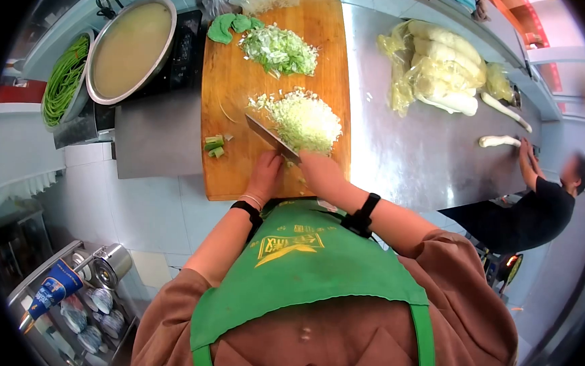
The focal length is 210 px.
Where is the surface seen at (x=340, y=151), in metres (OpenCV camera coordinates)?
(0.139, -0.090, 0.588)

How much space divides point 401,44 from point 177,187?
1.499 m

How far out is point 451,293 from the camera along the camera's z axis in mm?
171

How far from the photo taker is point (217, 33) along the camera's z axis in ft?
1.528

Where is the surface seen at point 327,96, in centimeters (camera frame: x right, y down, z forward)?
(10.0, -24.9, 55.4)

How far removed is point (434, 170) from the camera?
26.43 inches

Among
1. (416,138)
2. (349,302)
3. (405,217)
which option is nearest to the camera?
(349,302)

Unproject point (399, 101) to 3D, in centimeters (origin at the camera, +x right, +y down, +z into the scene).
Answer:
(35.1, -26.9, 58.4)

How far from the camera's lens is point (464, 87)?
0.476m

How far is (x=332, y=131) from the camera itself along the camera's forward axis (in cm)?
55.9

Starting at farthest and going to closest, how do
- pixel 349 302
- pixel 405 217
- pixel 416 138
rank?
pixel 416 138, pixel 405 217, pixel 349 302

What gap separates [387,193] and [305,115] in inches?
15.27

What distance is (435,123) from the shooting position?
65.3 centimetres

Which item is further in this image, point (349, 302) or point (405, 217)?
point (405, 217)

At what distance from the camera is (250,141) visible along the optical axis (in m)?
0.559

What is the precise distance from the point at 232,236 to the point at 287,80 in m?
0.431

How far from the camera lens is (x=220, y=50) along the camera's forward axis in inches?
19.30

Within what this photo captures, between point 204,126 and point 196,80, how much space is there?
0.144 meters

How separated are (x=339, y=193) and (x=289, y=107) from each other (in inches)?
11.18

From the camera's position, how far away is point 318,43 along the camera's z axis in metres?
0.515

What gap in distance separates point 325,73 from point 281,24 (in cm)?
21.3

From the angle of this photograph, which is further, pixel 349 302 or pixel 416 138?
pixel 416 138
